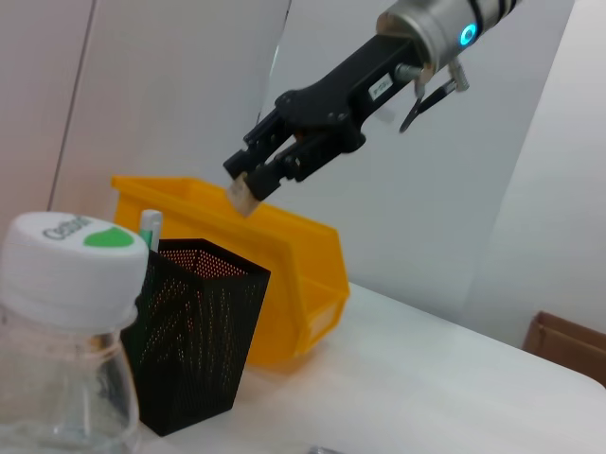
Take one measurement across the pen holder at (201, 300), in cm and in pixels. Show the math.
Physical size ≈ 14.1 cm
Edge pixels: (158, 434), (214, 245)
Size in pixels = √((214 - 158)² + (434 - 245)²) = 197 px
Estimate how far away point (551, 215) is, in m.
2.554
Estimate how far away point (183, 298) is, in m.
0.360
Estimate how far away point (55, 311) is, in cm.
12.6
